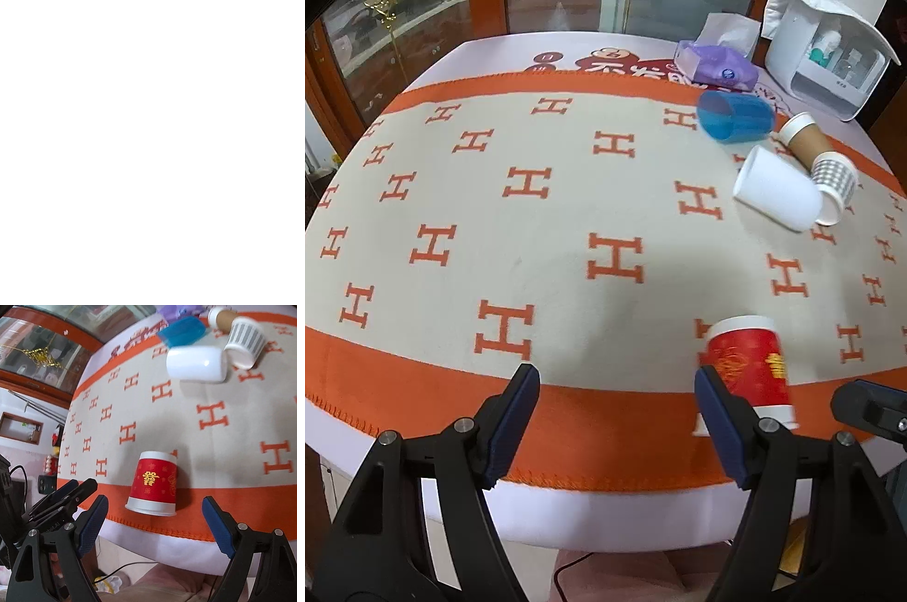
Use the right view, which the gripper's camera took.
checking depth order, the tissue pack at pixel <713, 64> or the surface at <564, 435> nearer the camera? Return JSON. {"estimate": "surface at <564, 435>"}
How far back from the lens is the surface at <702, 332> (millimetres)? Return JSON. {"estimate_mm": 226}
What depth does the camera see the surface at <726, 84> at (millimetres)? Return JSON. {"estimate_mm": 375}
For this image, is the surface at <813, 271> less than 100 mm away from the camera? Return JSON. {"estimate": false}
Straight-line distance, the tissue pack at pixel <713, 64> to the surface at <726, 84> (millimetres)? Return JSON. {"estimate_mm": 50}
